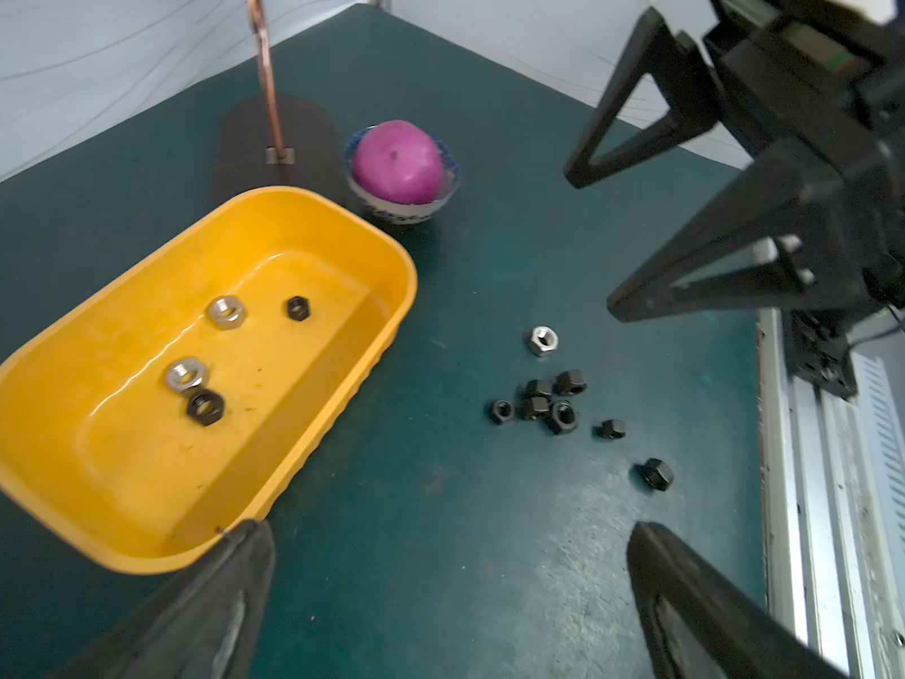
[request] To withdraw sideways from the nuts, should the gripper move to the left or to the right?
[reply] Right.
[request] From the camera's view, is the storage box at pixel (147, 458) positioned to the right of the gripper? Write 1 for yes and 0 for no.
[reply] 0
